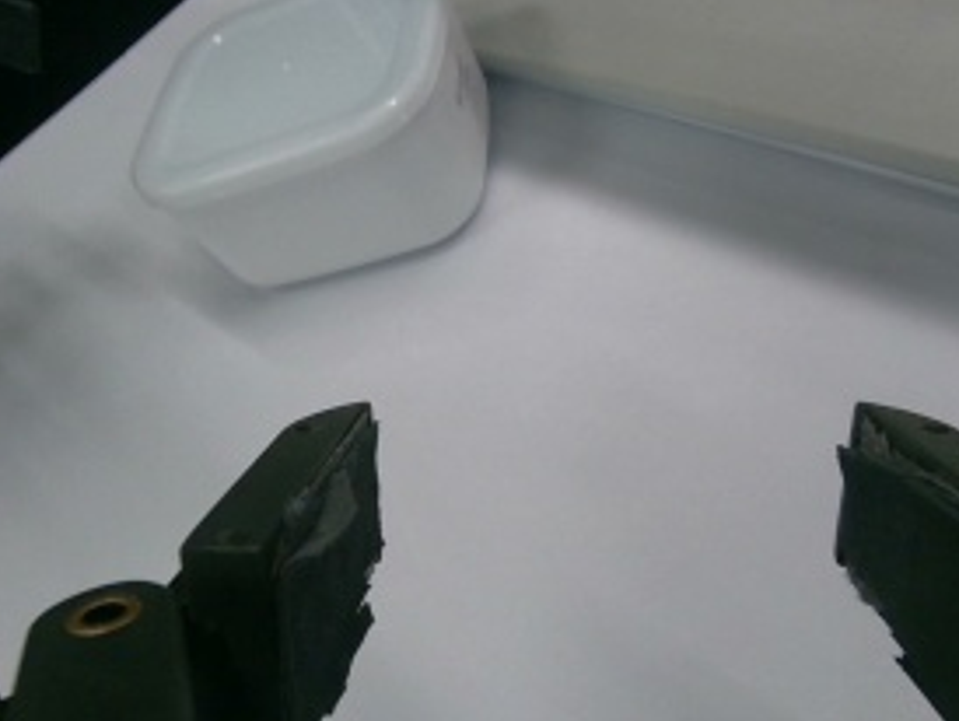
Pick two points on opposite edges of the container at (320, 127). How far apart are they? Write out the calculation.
Physical size ≈ 13.1 cm
Opposite edges: (141, 140), (488, 140)
Apparent size = 488 − 141 = 347 px
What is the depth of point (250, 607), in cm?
6.9
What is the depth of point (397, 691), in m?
0.213
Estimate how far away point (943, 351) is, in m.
0.209
